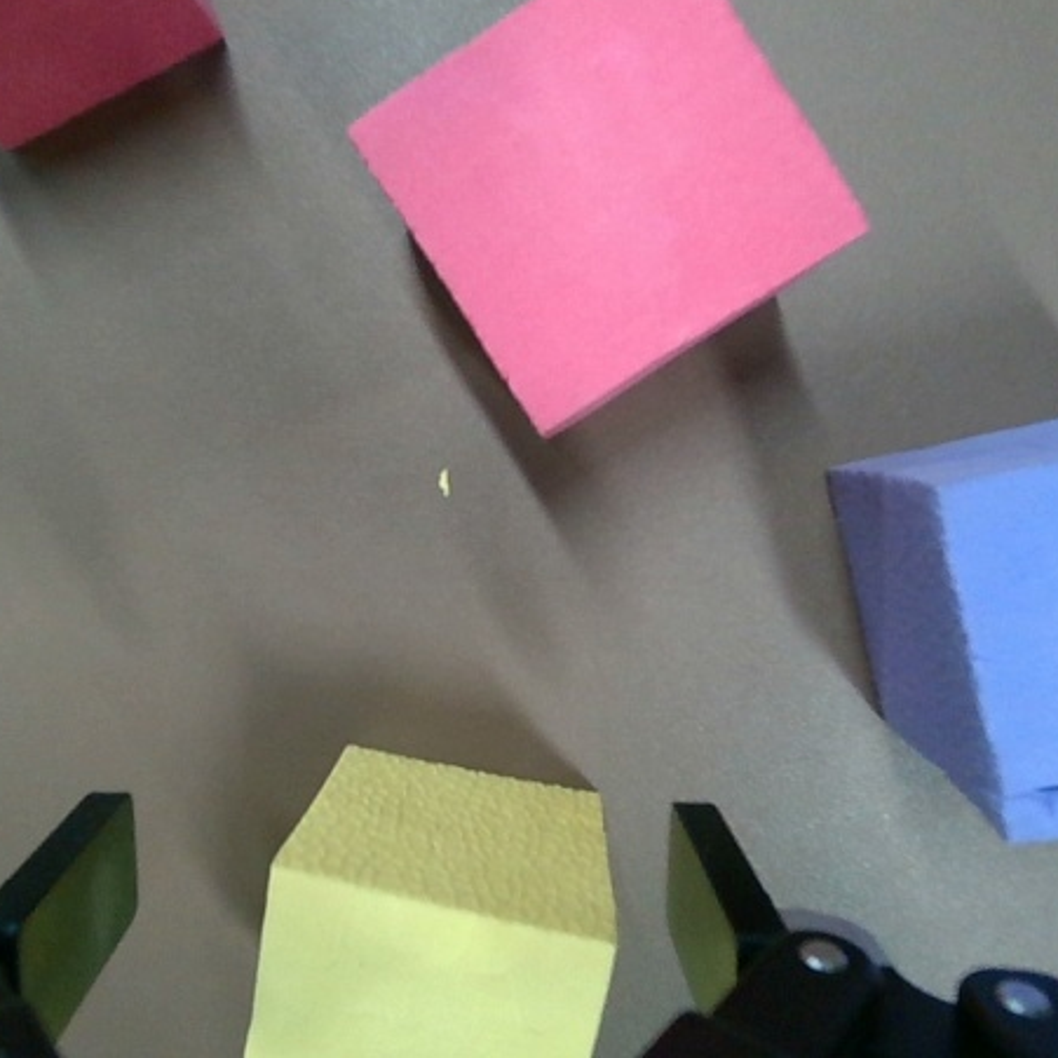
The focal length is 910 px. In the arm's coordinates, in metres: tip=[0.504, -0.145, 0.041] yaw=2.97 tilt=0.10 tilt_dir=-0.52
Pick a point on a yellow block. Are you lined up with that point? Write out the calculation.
Yellow block: at (439, 911)
Going straight down, the gripper lands at: (403, 849)
Gap right in the picture ≈ 0.008 m
Gap up in the picture ≈ -0.005 m
Picture right, in the arm's axes = (cos(yaw), sin(yaw)) = (cos(2.97), sin(2.97)) = (-0.985, 0.171)
Picture up, in the arm's axes = (-sin(yaw), cos(yaw)) = (-0.171, -0.985)
Move = gap right × picture right + gap up × picture up = 0.008 × (-0.985, 0.171) + (-0.005) × (-0.171, -0.985) = (-0.007, 0.006) m
Target = tip + move = (0.504, -0.145) + (-0.007, 0.006) = (0.497, -0.139) m
Length of the move = √((-0.007)² + 0.006²) = 0.009 m
Lined up (within 0.02 m)? 0.009 < 0.02, so yes
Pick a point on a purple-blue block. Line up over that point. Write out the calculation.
Purple-blue block: at (1023, 559)
Going straight down, the gripper lands at: (403, 849)
Gap right in the picture ≈ 0.100 m
Gap up in the picture ≈ 0.054 m
Picture right, in the arm's axes = (cos(yaw), sin(yaw)) = (cos(2.97), sin(2.97)) = (-0.985, 0.171)
Picture up, in the arm's axes = (-sin(yaw), cos(yaw)) = (-0.171, -0.985)
Move = gap right × picture right + gap up × picture up = 0.100 × (-0.985, 0.171) + 0.054 × (-0.171, -0.985) = (-0.108, -0.036) m
Target = tip + move = (0.504, -0.145) + (-0.108, -0.036) = (0.396, -0.181) m
Length of the move = √((-0.108)² + (-0.036)²) = 0.114 m
Lined up to begin with (within 0.02 m)? 0.114 ≥ 0.02, so no
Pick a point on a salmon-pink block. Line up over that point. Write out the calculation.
Salmon-pink block: at (606, 172)
Going straight down, the gripper lands at: (403, 849)
Gap right in the picture ≈ 0.037 m
Gap up in the picture ≈ 0.115 m
Picture right, in the arm's axes = (cos(yaw), sin(yaw)) = (cos(2.97), sin(2.97)) = (-0.985, 0.171)
Picture up, in the arm's axes = (-sin(yaw), cos(yaw)) = (-0.171, -0.985)
Move = gap right × picture right + gap up × picture up = 0.037 × (-0.985, 0.171) + 0.115 × (-0.171, -0.985) = (-0.056, -0.107) m
Target = tip + move = (0.504, -0.145) + (-0.056, -0.107) = (0.448, -0.252) m
Length of the move = √((-0.056)² + (-0.107)²) = 0.121 m
Lined up to begin with (within 0.02 m)? 0.121 ≥ 0.02, so no
